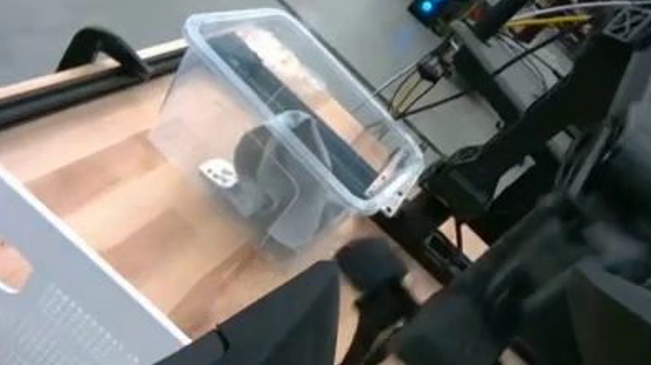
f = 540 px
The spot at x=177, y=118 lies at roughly 57.9 centimetres from the camera.
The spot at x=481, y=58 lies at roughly 120.3 centimetres from the camera.
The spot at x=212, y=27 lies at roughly 55.3 centimetres from the camera.
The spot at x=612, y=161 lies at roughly 29.4 centimetres from the camera.
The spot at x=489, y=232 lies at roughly 122.0 centimetres from the camera.
